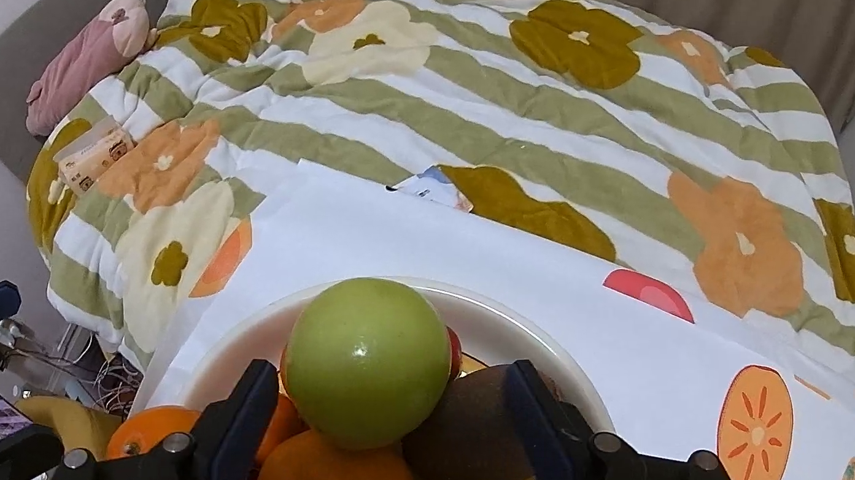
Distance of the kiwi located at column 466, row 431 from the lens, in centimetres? The kiwi located at column 466, row 431 has a depth from the camera of 12.1 cm.
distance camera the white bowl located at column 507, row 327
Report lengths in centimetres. The camera is separated from the white bowl located at column 507, row 327 by 14.6 cm.
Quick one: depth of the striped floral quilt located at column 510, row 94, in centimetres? The estimated depth of the striped floral quilt located at column 510, row 94 from the camera is 51.9 cm.
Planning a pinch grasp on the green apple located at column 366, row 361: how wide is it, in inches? A grasp on the green apple located at column 366, row 361 requires a jaw opening of about 1.9 in.
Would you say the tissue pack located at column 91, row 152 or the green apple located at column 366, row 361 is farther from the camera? Out of the tissue pack located at column 91, row 152 and the green apple located at column 366, row 361, the one further from the camera is the tissue pack.
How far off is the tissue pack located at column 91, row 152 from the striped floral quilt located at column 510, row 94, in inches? The striped floral quilt located at column 510, row 94 and the tissue pack located at column 91, row 152 are 28.7 in apart.
